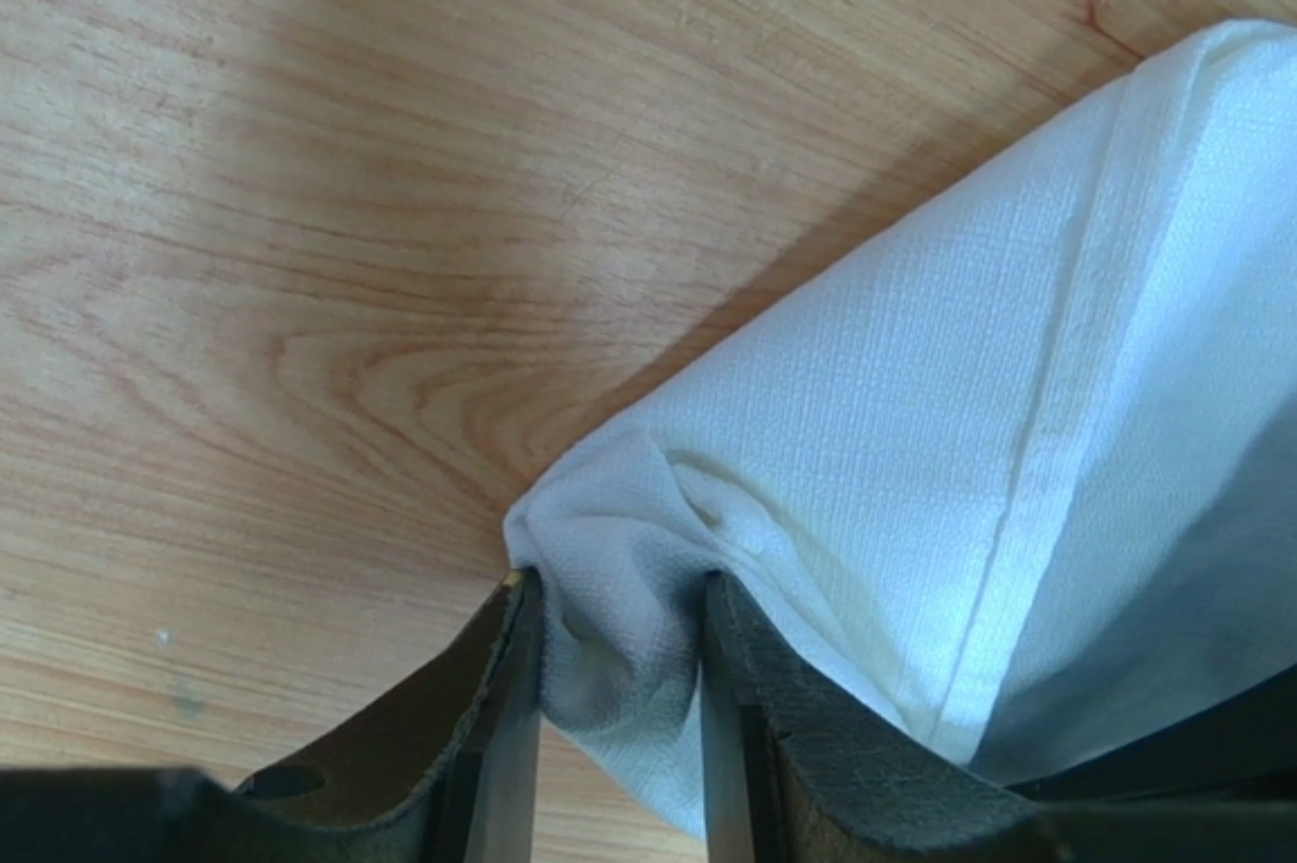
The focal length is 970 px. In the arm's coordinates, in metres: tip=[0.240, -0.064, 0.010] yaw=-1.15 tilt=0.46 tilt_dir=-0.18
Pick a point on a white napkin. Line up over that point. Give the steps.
White napkin: pixel (1145, 412)
Where the gripper would land: (624, 591)
Gap right in the image ≈ 0.095 m
Gap up in the image ≈ 0.018 m
Image right, in the arm's axes = (cos(yaw), sin(yaw)) = (cos(-1.15), sin(-1.15)) = (0.408, -0.913)
Image up, in the arm's axes = (-sin(yaw), cos(yaw)) = (0.913, 0.408)
Move = gap right × image right + gap up × image up = 0.095 × (0.408, -0.913) + 0.018 × (0.913, 0.408) = (0.055, -0.079) m
Target = tip + move = (0.240, -0.064) + (0.055, -0.079) = (0.295, -0.143) m
Distance to move = √(0.055² + (-0.079)²) = 0.096 m
Lined up to begin with (within 0.02 m)? 0.096 ≥ 0.02, so no
